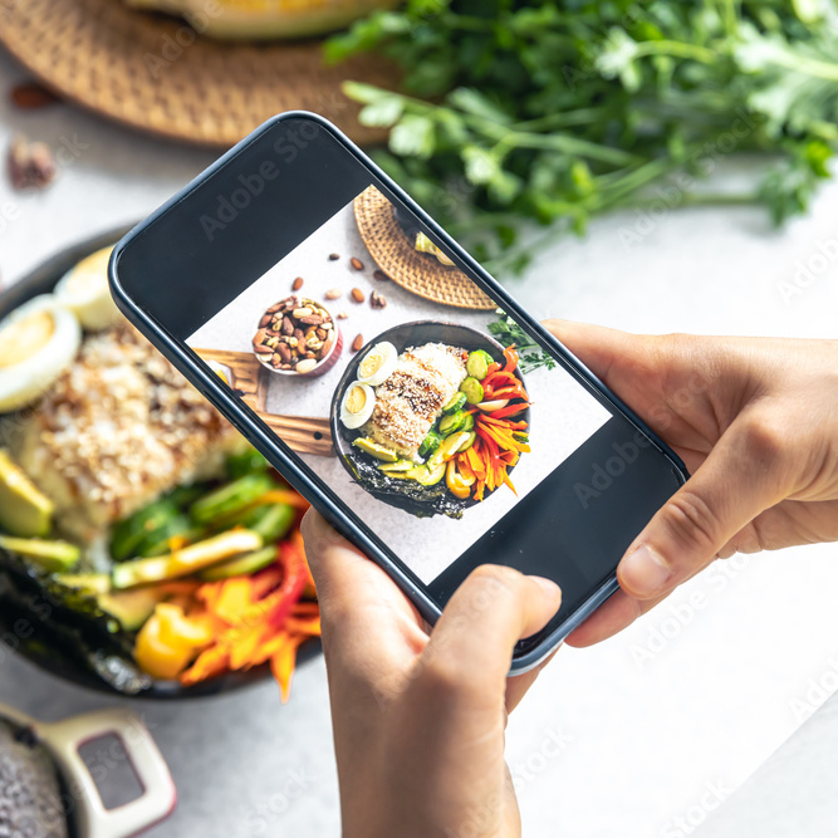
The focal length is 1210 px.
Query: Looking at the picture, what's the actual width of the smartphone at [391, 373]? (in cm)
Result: 7.9
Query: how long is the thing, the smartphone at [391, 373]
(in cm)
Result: 15.7
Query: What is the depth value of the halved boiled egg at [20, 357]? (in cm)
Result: 44.3
